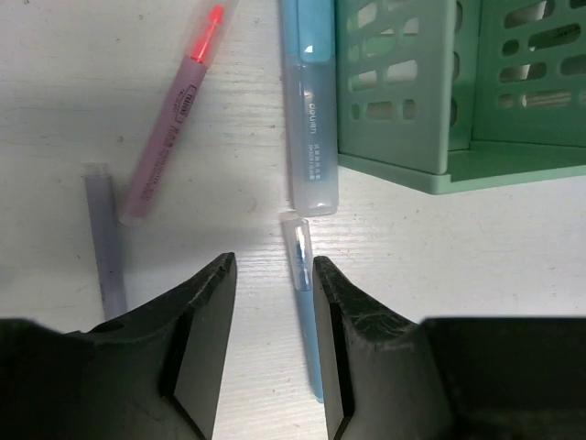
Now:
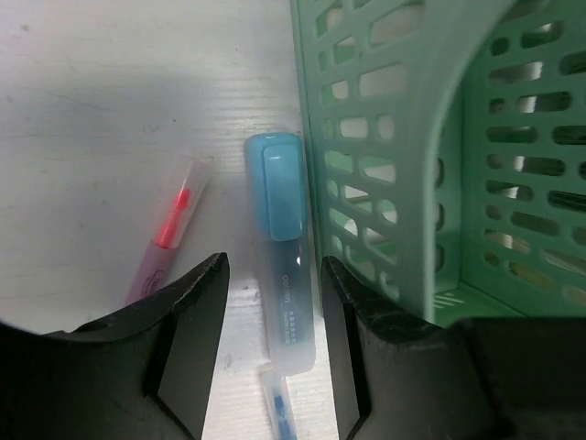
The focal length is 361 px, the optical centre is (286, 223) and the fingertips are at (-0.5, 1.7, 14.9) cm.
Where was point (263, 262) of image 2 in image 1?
[290, 88]
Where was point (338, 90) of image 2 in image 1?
out of view
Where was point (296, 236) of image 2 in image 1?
[325, 60]
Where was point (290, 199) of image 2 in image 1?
[320, 17]
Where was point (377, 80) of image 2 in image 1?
out of view
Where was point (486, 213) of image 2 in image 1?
[503, 51]
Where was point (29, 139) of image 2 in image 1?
out of view
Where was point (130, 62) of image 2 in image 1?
out of view
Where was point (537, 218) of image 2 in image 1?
[558, 30]
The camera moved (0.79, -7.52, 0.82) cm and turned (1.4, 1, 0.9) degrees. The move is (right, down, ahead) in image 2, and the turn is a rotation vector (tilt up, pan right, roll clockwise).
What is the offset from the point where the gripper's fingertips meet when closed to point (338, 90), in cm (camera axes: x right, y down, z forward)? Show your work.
Same point in image 1: out of view, so can't triangulate
Estimated depth ≈ 13.5 cm
Right of the camera = (x - centre x) * depth / focal length = (338 - 286) * 13.5 / 361 = 1.9 cm
Down from the camera = (y - centre y) * depth / focal length = (90 - 223) * 13.5 / 361 = -5.0 cm
From the fingertips = (right, down, depth) - fingertips = (1.9, -5.0, 13.5) - (-0.5, 1.7, 14.9) = (2.4, -6.7, -1.4) cm
Between the fingers? no
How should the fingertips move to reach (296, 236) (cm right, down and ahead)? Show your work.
Same point in image 1: (325, 60)
Lens distortion: small
Corrected for the turn = (325, 60) rotated by (-1.4, -1, -0.9) degrees = (316, 70)
Shift in y = 70 - 236 = -166 px
Pixels from centre = 70 - 223 = -153 px
Depth = (focal length * move down - pixels from centre * move ahead) / shift = (361 * (-7.52) - (-153) * 0.82) / (-166) = (-2714.72 - (-125.46)) / (-166) = -2589.26 / (-166) = 15.6 cm
Right of the camera = (x - centre x) * depth / focal length = (296 - 286) * 15.6 / 361 = 0.4 cm
Down from the camera = (y - centre y) * depth / focal length = (236 - 223) * 15.6 / 361 = 0.6 cm
From the fingertips = (right, down, depth) - fingertips = (0.4, 0.6, 15.6) - (-0.5, 1.7, 14.9) = (0.9, -1.1, 0.7) cm
Between the fingers? maybe
